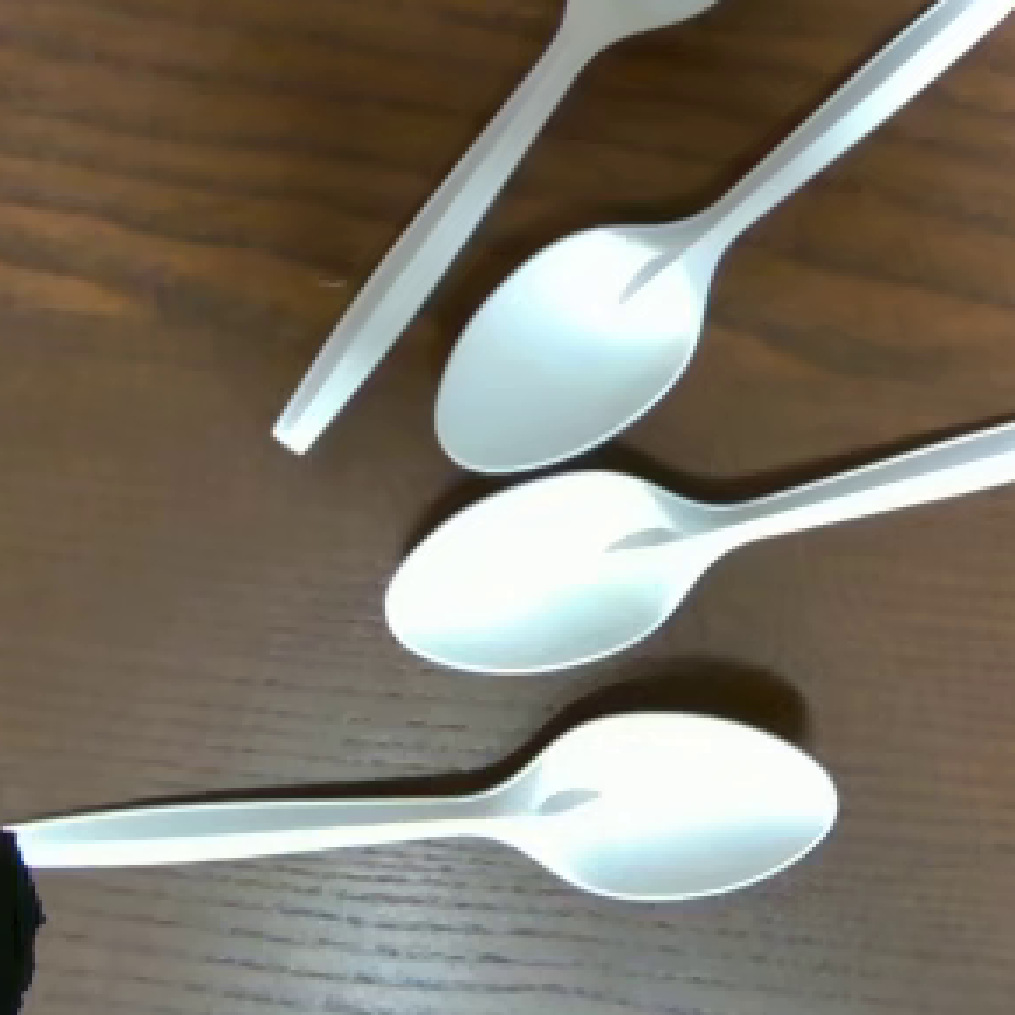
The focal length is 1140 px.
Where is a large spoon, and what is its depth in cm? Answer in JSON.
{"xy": [663, 806], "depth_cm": 22.4}
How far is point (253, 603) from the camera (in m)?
0.231
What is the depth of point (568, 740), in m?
0.226
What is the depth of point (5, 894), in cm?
9.3
